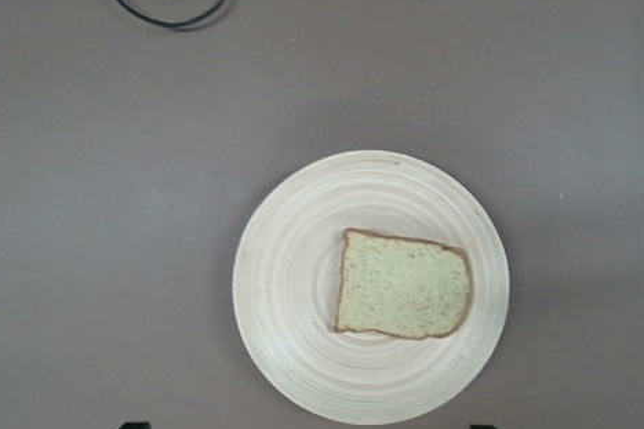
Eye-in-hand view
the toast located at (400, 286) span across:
143 millimetres.
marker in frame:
No.
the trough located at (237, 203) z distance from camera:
Trough not visible.
